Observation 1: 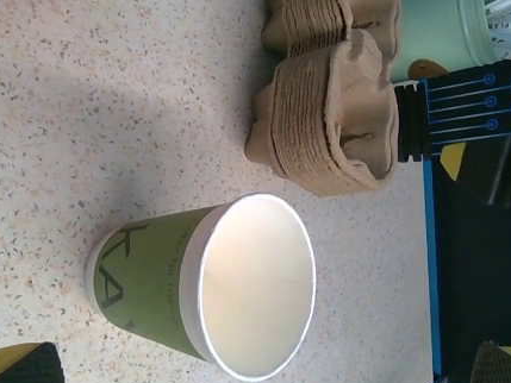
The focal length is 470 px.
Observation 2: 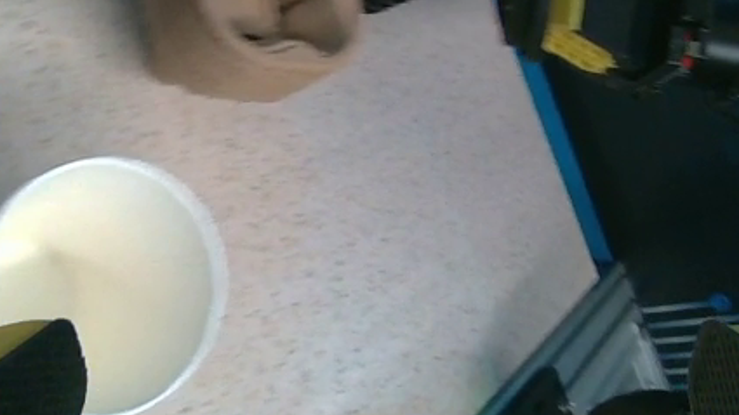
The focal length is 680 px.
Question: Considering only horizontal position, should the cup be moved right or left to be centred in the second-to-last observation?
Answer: right

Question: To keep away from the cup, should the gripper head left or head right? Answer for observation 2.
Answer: right

